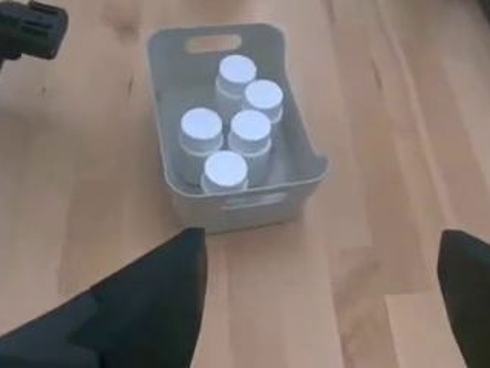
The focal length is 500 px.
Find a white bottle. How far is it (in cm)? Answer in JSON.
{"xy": [202, 126], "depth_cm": 44.2}
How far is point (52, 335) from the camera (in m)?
0.063
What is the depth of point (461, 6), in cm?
71.5
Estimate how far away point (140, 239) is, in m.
0.445
